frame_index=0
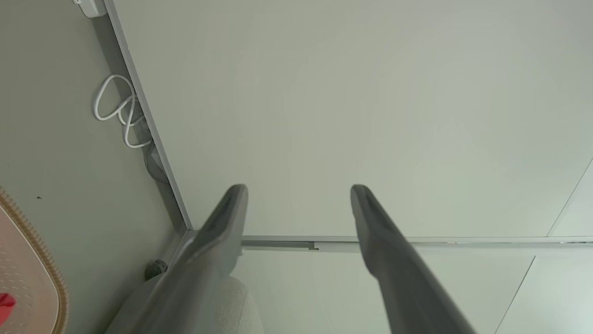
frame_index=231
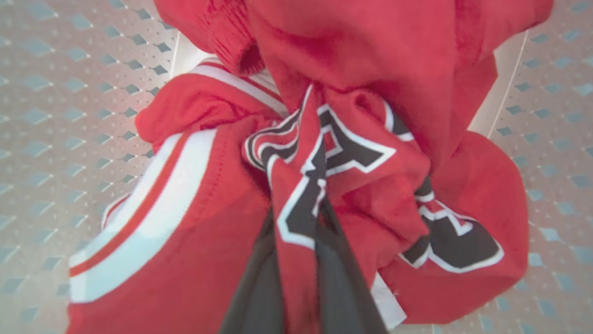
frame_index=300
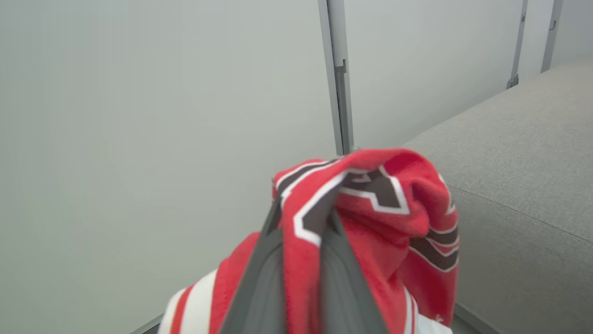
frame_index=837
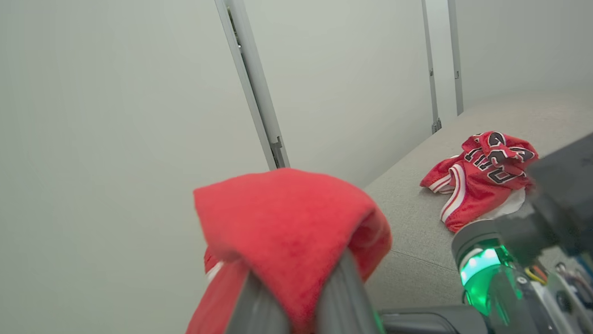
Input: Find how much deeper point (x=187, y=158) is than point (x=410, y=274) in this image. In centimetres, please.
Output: 19.1 cm
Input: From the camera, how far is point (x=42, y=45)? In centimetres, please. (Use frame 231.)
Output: 10.3 cm
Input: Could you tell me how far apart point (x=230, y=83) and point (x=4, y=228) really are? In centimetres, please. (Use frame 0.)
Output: 48.0 cm
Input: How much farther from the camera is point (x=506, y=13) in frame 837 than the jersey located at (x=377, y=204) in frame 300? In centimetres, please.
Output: 92.8 cm
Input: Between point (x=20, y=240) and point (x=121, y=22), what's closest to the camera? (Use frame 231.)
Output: point (x=20, y=240)
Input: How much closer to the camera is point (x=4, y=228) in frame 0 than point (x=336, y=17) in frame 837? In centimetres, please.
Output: 56.2 cm
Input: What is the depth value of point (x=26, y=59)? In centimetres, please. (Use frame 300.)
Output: 40.7 cm
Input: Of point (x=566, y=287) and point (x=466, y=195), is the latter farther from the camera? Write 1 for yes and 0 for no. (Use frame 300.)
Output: 1
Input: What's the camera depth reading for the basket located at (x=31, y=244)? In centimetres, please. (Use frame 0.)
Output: 35.5 cm
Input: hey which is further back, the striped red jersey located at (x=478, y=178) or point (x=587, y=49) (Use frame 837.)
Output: point (x=587, y=49)
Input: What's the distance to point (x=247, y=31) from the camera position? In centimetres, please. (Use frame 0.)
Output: 61.1 cm
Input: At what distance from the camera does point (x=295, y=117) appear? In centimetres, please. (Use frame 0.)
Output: 70.5 cm
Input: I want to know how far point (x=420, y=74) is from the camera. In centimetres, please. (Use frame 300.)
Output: 91.2 cm
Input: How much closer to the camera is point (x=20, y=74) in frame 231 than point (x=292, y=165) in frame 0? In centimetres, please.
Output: 68.0 cm
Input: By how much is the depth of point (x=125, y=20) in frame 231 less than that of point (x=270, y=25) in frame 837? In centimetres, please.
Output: 60.6 cm
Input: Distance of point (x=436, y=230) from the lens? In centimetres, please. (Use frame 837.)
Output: 45.1 cm
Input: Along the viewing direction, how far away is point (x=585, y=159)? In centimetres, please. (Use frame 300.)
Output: 38.0 cm
